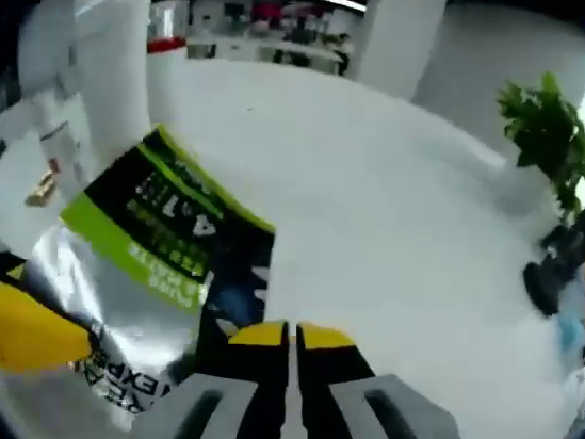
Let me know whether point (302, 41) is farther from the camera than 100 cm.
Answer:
Yes
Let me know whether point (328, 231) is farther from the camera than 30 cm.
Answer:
No
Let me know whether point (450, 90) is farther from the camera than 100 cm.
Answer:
Yes
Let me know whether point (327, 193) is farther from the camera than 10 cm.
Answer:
Yes
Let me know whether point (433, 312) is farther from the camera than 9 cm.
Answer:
Yes
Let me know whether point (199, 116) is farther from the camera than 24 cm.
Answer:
Yes
